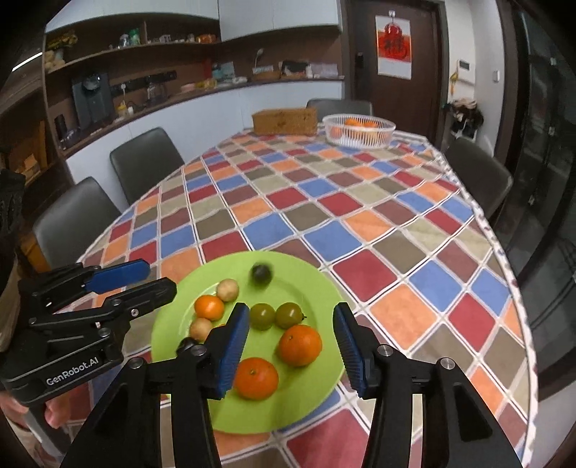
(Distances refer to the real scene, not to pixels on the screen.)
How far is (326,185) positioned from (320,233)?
6.42 inches

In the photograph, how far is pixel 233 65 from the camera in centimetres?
160.2

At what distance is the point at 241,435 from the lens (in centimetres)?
14.6

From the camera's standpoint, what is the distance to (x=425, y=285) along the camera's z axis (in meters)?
0.25

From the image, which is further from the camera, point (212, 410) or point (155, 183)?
point (155, 183)

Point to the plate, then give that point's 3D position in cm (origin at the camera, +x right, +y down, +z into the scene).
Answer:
[317,403], at (2.2, 13.1, 15.3)

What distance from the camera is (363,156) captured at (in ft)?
1.94

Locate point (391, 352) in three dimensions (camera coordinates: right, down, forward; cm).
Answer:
(4.0, 4.1, 7.4)

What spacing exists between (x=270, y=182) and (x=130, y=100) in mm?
1469

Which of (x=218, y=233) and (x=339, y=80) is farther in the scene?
(x=339, y=80)

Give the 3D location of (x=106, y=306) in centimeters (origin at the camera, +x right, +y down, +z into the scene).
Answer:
(-10.3, 3.2, 8.8)

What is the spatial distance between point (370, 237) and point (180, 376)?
32.2cm

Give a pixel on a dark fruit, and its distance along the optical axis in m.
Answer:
(262,274), 0.259 m

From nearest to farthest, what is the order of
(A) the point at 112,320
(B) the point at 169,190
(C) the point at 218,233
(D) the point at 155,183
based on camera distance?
(A) the point at 112,320 < (C) the point at 218,233 < (B) the point at 169,190 < (D) the point at 155,183

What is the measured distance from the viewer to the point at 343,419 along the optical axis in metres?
0.15

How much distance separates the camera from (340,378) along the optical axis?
0.17 meters

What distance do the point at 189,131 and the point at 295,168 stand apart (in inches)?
42.84

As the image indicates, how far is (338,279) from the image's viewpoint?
277 mm

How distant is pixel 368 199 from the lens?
40.8 centimetres
